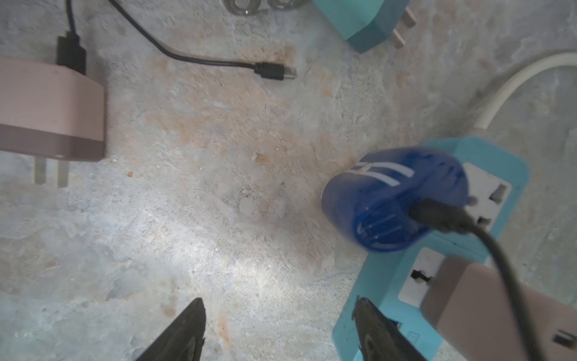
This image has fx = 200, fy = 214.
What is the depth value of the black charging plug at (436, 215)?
approximately 71 millimetres
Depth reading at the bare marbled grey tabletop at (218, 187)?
approximately 140 millimetres
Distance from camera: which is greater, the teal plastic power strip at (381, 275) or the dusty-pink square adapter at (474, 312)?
the teal plastic power strip
